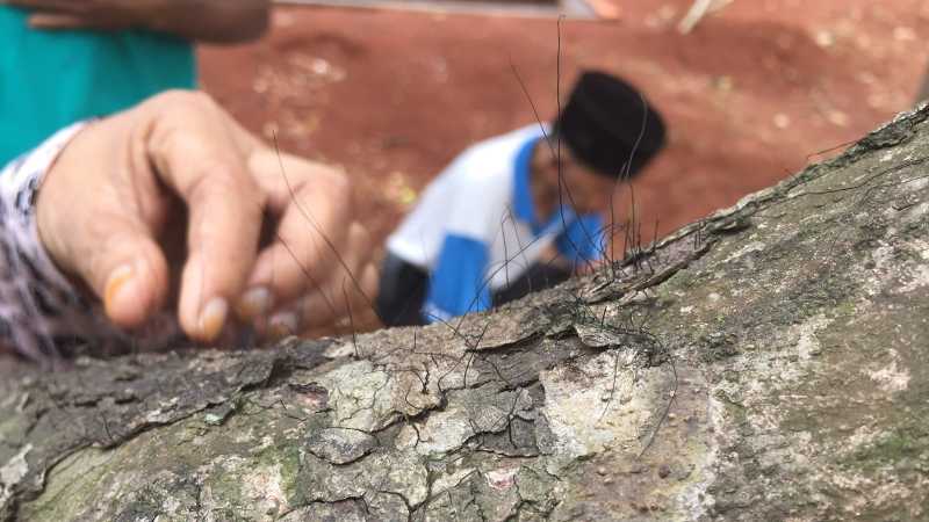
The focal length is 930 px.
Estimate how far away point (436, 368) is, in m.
0.866
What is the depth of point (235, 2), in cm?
167.5
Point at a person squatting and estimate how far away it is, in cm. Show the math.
Location: (519, 208)
Endpoints: (382, 317), (649, 103)
Size in pixels = sqrt((649 - 382)^2 + (317 - 103)^2) = 342 px
Actual size ≈ 72.8 cm
Distance = focal length * actual size / size in pixels = 930 * 72.8 / 342 = 198.0 cm
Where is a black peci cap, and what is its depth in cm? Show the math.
Location: (610, 125)
Endpoints: (571, 91), (649, 160)
Size in pixels = sqrt((649 - 571)^2 + (160 - 91)^2) = 104 px
Actual size ≈ 19.3 cm
Distance = focal length * actual size / size in pixels = 930 * 19.3 / 104 = 172.6 cm
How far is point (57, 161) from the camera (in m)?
1.206
